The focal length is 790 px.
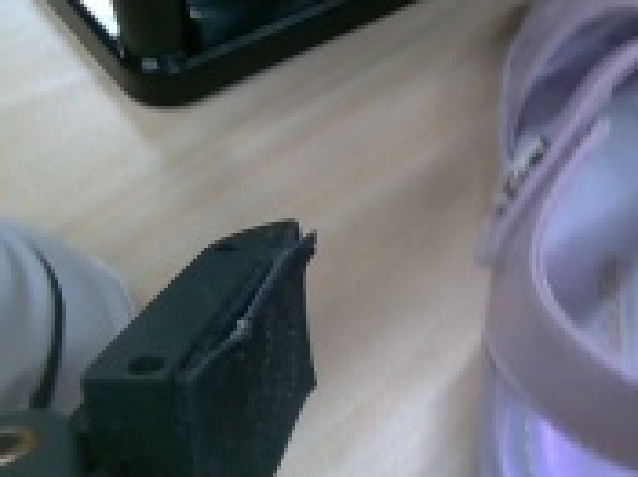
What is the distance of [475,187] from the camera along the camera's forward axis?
19.9 cm

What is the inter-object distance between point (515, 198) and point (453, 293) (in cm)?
5.5

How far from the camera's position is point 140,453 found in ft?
0.236

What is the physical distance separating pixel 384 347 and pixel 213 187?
59mm

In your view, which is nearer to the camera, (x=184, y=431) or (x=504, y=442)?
(x=184, y=431)

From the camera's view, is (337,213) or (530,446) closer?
(530,446)

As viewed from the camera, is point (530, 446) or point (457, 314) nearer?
point (530, 446)

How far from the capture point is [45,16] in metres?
0.235

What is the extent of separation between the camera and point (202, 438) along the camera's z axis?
73mm

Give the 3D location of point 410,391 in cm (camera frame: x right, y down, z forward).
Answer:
(2.0, 3.3, 16.9)

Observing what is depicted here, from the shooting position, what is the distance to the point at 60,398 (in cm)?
13.7

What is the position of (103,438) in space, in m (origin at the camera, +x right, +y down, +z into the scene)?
(-0.018, 0.017, 0.072)

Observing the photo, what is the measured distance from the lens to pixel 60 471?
0.218 ft

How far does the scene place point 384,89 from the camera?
21.9cm

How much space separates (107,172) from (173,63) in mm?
31

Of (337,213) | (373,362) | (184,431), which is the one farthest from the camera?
(337,213)

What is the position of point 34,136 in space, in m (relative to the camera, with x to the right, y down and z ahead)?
(-0.067, -0.025, 0.210)

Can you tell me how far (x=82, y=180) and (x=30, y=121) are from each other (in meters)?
0.023

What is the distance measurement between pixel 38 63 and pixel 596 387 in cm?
17.3

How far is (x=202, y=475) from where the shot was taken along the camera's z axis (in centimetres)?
7.2

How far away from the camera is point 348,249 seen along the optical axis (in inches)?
7.47

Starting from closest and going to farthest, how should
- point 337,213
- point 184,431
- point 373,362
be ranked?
point 184,431 < point 373,362 < point 337,213

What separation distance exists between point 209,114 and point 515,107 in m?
0.079
